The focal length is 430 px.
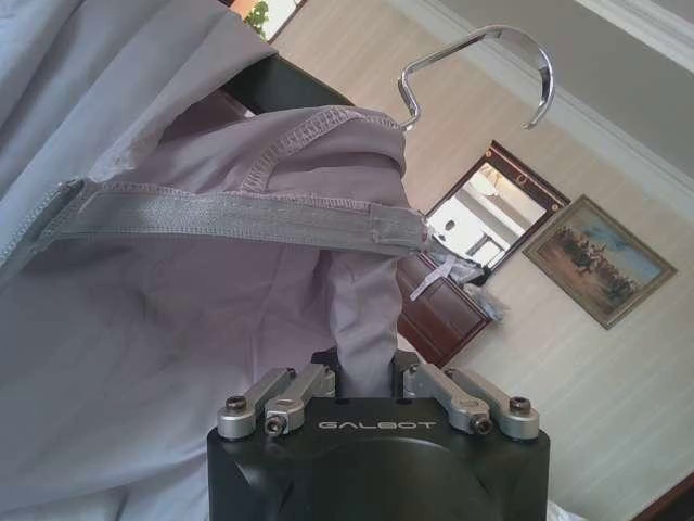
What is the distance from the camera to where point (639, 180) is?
3064mm

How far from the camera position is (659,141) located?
2.87 m

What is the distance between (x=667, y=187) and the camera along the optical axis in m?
3.00

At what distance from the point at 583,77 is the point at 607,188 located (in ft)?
2.68

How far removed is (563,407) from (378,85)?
119.92 inches

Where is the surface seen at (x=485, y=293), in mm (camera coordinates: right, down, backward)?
(1004, 213, -2976)

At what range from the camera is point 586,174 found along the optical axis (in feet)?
10.45

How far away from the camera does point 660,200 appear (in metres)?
3.01

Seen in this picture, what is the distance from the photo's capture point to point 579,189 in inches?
125.58

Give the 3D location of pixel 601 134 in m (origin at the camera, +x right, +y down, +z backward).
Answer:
(1.958, -0.977, -3.177)

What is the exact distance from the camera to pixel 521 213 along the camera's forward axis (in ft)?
10.74

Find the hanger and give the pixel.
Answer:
(547, 80)

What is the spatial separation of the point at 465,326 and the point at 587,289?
1.01m

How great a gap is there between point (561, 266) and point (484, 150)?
3.607 ft

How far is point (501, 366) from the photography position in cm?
325.4
